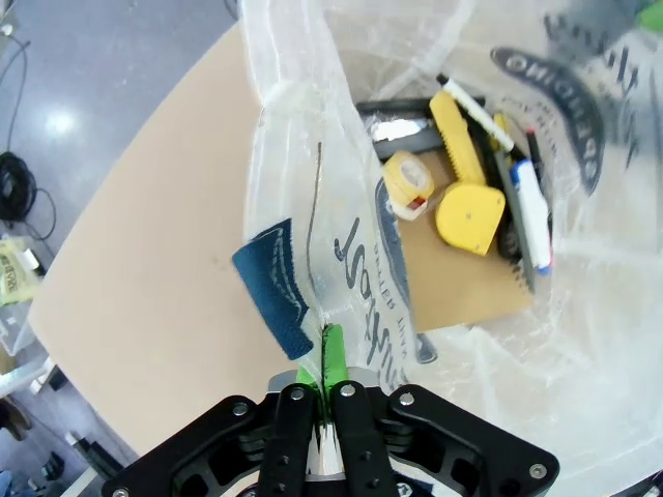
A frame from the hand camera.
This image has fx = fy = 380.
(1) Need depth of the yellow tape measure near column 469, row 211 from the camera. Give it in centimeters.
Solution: Approximately 30.5 centimeters
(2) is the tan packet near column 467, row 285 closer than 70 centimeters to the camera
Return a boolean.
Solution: True
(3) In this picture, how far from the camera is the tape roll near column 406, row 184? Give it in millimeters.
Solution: Approximately 307 millimeters
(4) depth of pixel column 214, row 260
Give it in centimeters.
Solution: Approximately 39.4 centimeters
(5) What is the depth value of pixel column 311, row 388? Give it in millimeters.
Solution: Approximately 111 millimeters
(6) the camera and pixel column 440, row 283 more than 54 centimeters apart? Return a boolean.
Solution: False
